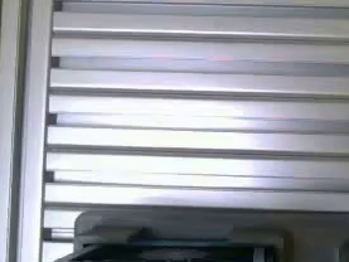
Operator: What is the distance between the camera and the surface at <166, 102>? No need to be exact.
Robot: It's roughly 35 centimeters from the lens.
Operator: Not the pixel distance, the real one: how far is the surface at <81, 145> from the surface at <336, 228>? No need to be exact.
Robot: Around 19 centimeters, point to point.
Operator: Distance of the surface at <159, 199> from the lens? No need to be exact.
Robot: Looks like 35 centimeters.
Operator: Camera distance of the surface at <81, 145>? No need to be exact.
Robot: 36 centimeters, roughly.
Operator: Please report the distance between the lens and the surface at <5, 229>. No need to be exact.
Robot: Roughly 36 centimeters.
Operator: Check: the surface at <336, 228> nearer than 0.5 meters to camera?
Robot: Yep
